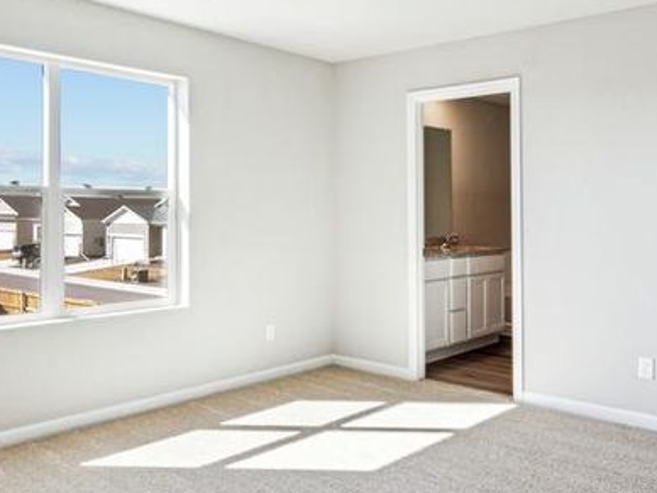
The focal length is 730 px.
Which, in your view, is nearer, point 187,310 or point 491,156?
point 187,310

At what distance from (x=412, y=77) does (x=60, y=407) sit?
132 inches

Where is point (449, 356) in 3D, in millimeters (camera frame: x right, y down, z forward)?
(999, 926, 6460)

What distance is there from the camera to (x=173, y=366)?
183 inches

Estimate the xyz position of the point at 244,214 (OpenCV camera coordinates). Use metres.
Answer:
(-0.61, -0.23, 5.14)

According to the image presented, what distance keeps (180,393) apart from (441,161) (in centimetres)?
359

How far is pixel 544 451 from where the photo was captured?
406 centimetres

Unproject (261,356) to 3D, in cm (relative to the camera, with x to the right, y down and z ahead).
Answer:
(-51, 80, 533)

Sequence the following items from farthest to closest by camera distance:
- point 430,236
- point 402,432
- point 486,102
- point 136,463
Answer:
point 486,102, point 430,236, point 402,432, point 136,463

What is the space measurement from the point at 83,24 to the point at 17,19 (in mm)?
427

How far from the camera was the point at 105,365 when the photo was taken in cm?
423

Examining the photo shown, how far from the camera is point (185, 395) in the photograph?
15.5ft

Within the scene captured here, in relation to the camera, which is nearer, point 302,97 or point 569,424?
point 569,424

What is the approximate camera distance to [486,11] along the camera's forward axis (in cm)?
444

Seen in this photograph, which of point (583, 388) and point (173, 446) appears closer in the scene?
point (173, 446)

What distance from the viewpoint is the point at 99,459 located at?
3587 mm

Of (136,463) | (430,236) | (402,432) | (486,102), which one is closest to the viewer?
(136,463)

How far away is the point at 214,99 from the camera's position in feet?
16.0

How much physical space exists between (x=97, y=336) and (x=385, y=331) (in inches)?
91.8

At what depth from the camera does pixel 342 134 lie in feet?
19.2

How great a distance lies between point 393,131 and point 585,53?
1.43 metres

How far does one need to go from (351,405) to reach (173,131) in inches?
83.8

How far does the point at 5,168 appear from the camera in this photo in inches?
148
